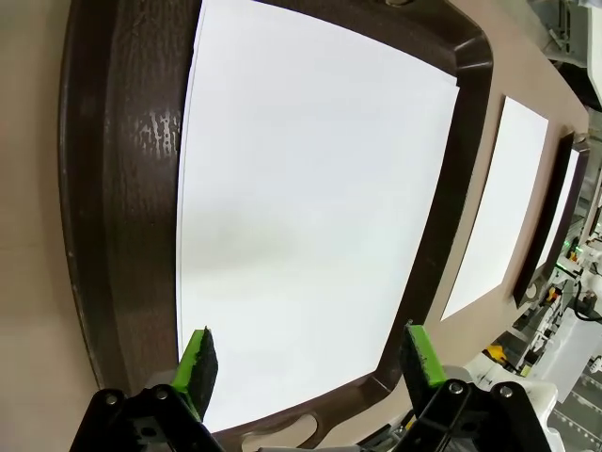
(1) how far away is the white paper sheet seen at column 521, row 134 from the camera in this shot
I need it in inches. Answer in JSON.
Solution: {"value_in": 14.5}
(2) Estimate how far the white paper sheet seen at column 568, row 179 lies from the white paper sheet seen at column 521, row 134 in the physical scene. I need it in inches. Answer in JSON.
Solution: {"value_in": 16.5}
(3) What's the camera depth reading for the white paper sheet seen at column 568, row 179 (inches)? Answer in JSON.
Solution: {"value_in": 24.1}
